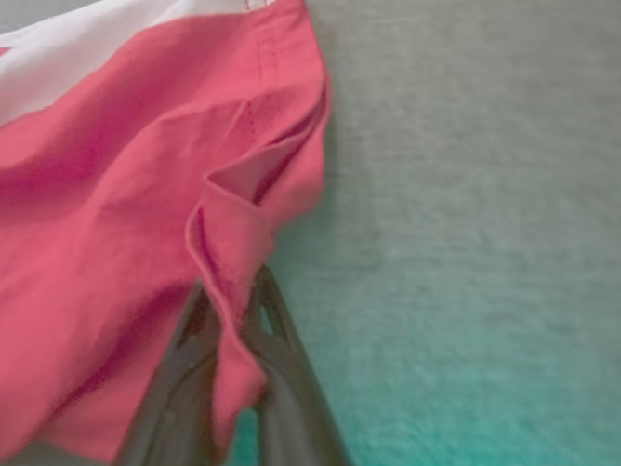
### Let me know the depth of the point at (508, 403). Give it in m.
Relative to the camera, the point at (508, 403) sits at a depth of 0.094 meters.

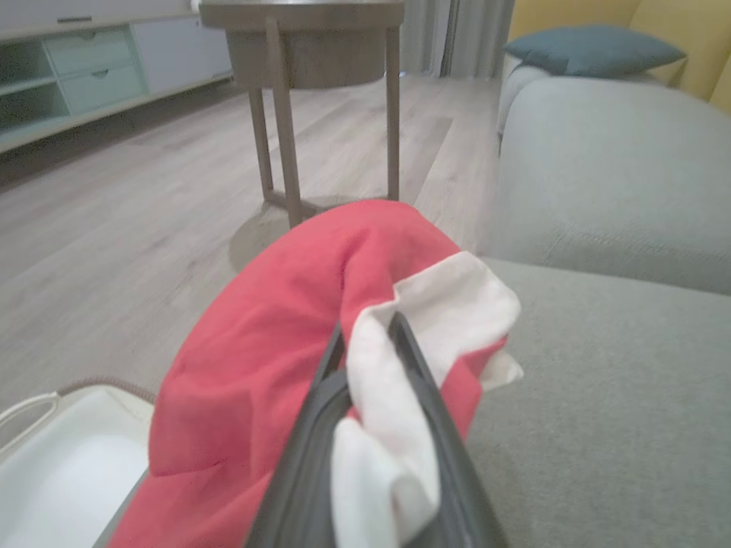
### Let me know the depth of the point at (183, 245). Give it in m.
Relative to the camera, the point at (183, 245) sits at a depth of 1.091 meters.

